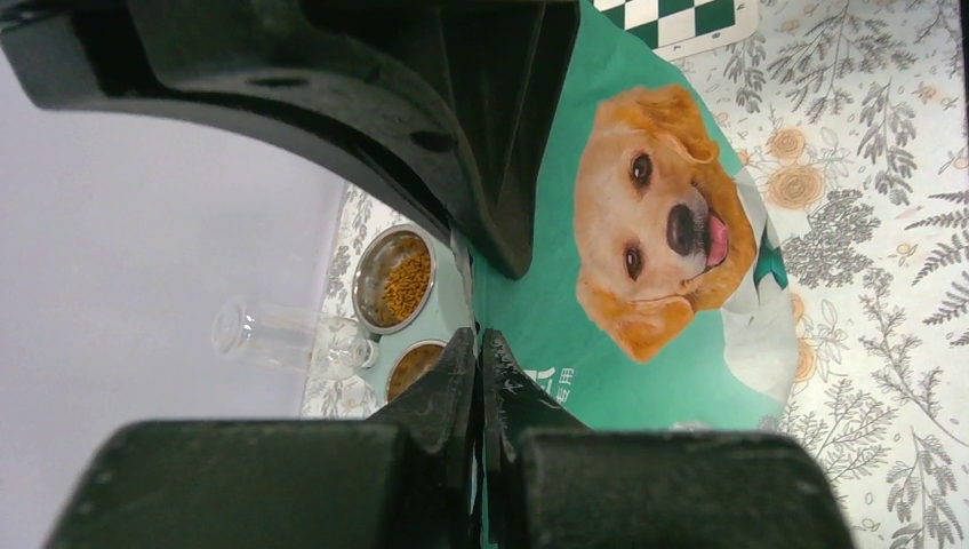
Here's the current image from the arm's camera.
how far r the fingers from the teal bag at (643,319)
[centimetres] Tell me briefly.
Answer:
8.8 centimeters from the fingertips.
